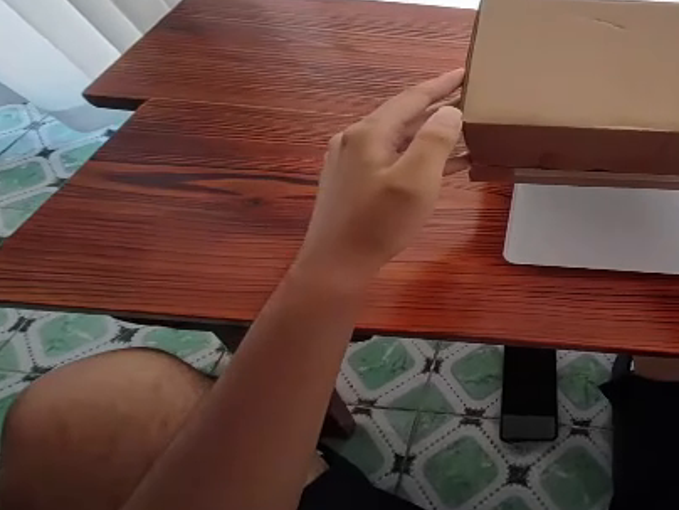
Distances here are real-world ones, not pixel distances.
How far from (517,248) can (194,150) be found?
11.64 inches

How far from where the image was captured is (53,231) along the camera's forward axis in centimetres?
52.2

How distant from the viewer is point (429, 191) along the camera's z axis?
24.5 centimetres

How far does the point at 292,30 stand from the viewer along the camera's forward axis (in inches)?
21.94

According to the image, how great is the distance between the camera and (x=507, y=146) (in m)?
0.300

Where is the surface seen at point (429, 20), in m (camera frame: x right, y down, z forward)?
(0.068, -0.292, 0.479)

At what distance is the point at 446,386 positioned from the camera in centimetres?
87.7

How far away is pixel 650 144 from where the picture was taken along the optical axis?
26.2cm

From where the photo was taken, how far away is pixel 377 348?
932 millimetres

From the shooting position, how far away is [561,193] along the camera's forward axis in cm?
38.1

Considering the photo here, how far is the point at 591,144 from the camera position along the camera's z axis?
27.8 centimetres

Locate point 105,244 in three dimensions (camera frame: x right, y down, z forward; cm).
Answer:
(-16.1, -1.9, 50.0)

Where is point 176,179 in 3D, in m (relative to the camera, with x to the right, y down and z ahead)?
(-0.126, -0.084, 0.511)
